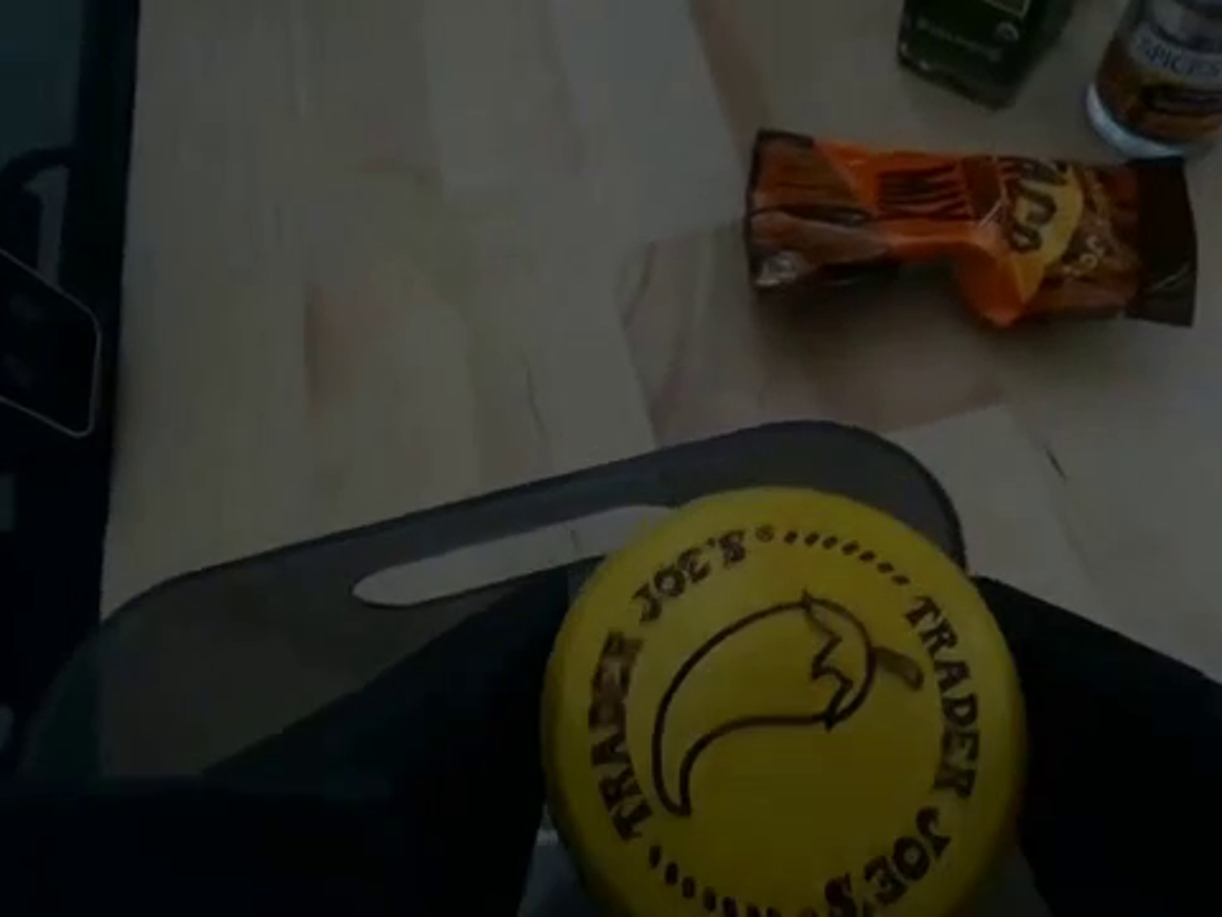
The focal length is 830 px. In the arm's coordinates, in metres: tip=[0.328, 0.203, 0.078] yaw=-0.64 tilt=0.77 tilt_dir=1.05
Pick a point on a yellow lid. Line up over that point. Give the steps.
Yellow lid: at (782, 701)
Spot straight below the gripper: (776, 604)
Error right in the picture ≈ 0.001 m
Error up in the picture ≈ -0.017 m
Picture right, in the arm's axes = (cos(yaw), sin(yaw)) = (cos(-0.64), sin(-0.64)) = (0.802, -0.597)
Picture up, in the arm's axes = (-sin(yaw), cos(yaw)) = (0.597, 0.802)
Move = error right × picture right + error up × picture up = 0.001 × (0.802, -0.597) + (-0.017) × (0.597, 0.802) = (-0.009, -0.014) m
Goal = tip + move = (0.328, 0.203) + (-0.009, -0.014) = (0.319, 0.189) m
Distance to move = √((-0.009)² + (-0.014)²) = 0.017 m
Lined up already (within 0.02 m)? 0.017 < 0.02, so yes
